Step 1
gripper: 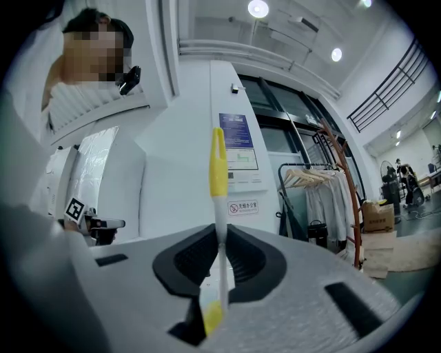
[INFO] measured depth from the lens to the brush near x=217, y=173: 10.2 centimeters.
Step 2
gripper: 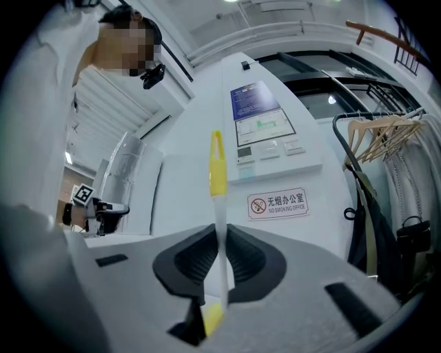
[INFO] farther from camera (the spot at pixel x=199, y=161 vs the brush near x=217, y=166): The spot at pixel x=199, y=161.
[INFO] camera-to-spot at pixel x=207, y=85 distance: 124.2 centimeters.
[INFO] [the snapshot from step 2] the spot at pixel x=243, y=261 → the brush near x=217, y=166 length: 9.1 centimeters.
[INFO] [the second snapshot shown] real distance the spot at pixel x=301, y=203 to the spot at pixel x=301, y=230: 10.9 centimeters.
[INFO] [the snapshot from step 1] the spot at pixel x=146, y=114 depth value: 100.4 centimeters.
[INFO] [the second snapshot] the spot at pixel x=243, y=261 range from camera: 7.2 centimeters.
